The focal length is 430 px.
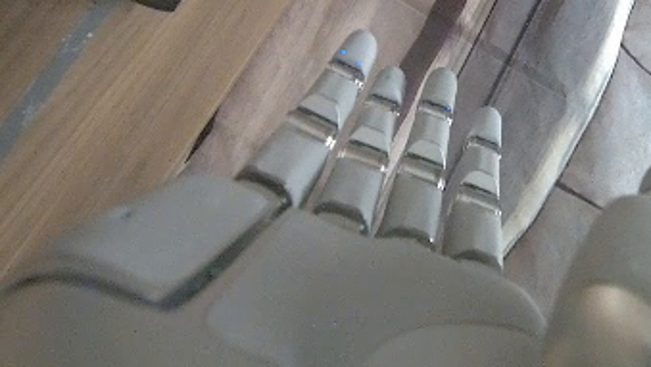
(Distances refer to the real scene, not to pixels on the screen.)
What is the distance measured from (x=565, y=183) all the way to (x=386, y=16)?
297 millimetres

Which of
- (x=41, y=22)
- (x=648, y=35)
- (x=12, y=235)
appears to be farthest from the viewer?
(x=648, y=35)

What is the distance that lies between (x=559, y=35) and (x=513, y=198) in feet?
0.653

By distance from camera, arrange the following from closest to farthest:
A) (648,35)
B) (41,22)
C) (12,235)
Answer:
(41,22) < (12,235) < (648,35)

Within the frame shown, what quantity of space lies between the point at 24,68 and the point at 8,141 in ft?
0.160

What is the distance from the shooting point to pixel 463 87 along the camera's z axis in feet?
1.656

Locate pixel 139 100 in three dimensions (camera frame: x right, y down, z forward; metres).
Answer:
(-0.144, -0.065, 0.394)

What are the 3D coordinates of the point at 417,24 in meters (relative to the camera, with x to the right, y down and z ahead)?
(0.115, -0.186, 0.513)

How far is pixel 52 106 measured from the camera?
0.317 meters

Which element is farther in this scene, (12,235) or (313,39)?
(313,39)

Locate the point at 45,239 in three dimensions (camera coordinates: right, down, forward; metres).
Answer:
(-0.211, 0.037, 0.414)

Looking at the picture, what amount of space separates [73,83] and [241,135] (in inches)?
9.54

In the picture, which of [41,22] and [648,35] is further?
[648,35]

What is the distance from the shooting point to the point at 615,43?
1.488 feet

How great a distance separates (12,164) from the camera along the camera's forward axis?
1.057 ft

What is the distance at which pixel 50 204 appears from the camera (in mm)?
389

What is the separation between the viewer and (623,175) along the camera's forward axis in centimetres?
46.9

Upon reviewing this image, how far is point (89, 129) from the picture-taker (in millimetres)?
366

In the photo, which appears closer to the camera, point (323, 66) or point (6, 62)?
point (6, 62)

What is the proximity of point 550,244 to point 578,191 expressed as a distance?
0.239 ft

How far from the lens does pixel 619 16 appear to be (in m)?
0.450

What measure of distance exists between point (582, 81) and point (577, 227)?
170mm

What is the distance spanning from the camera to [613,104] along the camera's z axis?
46.3 centimetres
